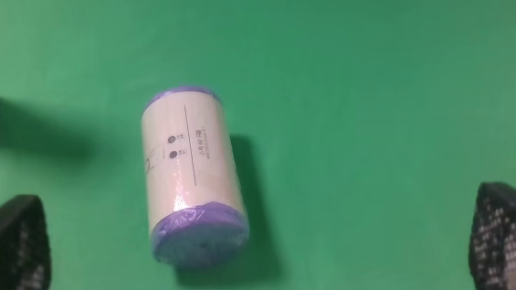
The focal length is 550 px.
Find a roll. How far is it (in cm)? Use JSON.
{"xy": [197, 219], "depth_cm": 33.1}
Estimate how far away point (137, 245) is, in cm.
38.2
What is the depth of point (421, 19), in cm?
57.5
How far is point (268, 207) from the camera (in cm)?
40.8
